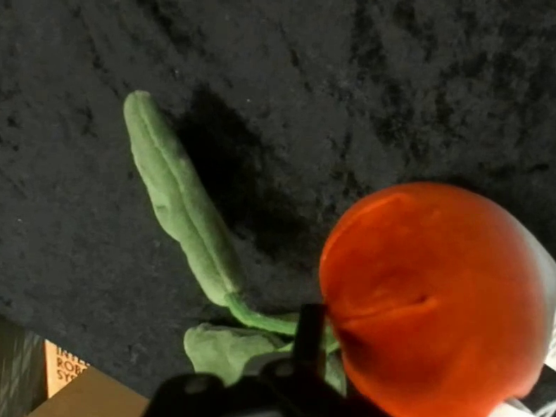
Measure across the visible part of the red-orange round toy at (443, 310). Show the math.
Real size ≈ 7.8 cm
Endpoints: (341, 216), (529, 390)
Size in pixels = √((529 − 341)² + (390 − 216)²) = 256 px
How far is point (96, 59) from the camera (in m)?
0.221
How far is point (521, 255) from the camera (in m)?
0.153
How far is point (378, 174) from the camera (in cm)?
20.5
